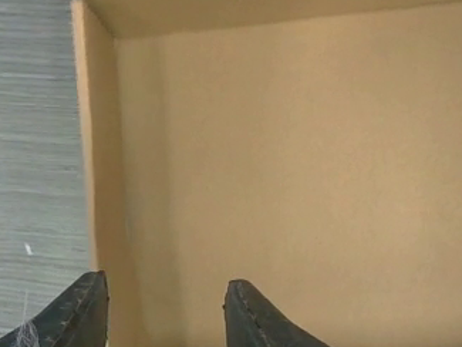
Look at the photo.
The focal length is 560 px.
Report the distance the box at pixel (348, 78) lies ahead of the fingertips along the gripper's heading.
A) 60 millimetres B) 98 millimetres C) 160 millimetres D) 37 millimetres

C)

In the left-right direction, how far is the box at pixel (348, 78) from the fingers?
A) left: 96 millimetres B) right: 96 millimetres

B)

